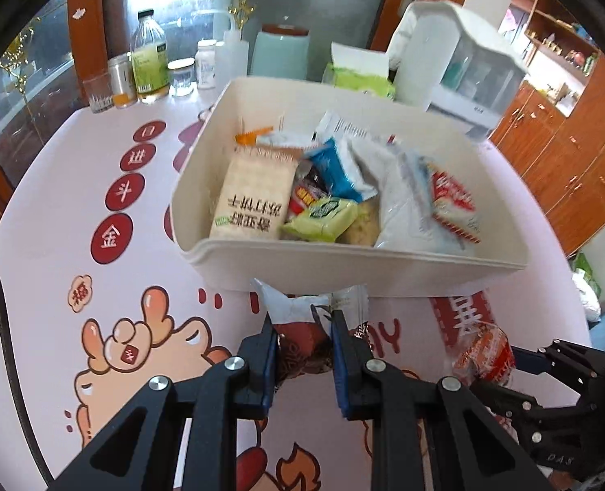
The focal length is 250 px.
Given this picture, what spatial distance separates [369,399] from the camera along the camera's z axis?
0.215 feet

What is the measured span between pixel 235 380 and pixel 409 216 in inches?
6.43

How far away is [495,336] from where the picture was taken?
0.133m

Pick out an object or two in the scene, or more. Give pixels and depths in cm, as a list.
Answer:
- cream rectangular plastic bin (343, 264): 15.0 cm
- matt beige cracker pack (253, 199): 20.2 cm

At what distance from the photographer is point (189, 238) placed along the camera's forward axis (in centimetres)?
16.4

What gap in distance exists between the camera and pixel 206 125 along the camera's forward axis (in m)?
0.179

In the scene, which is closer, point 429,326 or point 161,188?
point 429,326

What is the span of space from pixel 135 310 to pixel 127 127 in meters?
0.323

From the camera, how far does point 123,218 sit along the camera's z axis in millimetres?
219

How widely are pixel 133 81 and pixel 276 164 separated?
398 millimetres

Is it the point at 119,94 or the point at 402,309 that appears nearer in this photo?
the point at 402,309

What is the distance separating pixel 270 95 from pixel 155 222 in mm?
202

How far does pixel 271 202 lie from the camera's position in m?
0.204

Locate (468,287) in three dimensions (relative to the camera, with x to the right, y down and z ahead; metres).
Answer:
(0.163, 0.039, 0.204)

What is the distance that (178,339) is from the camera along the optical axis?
170mm

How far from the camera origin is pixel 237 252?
5.26 inches

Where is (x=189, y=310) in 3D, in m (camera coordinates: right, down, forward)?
(-0.092, 0.052, 0.185)

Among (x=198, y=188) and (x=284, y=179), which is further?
(x=284, y=179)
